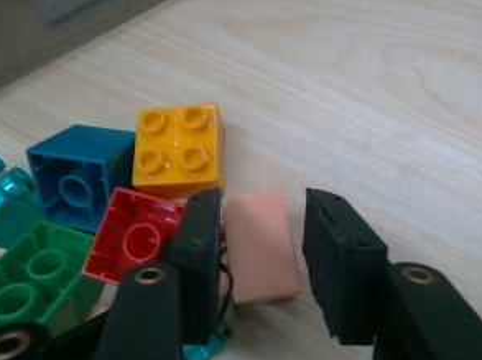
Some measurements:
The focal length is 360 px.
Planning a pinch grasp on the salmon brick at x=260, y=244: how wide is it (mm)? It's about 16 millimetres across.
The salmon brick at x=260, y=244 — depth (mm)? I'd estimate 94 millimetres.
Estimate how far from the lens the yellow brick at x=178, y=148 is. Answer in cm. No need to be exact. 13 centimetres or so.
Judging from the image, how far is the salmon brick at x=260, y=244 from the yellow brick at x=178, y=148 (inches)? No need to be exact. Just about 2 inches.
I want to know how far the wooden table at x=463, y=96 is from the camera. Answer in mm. About 144 millimetres from the camera.
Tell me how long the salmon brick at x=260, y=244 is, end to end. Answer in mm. Probably 28 millimetres.
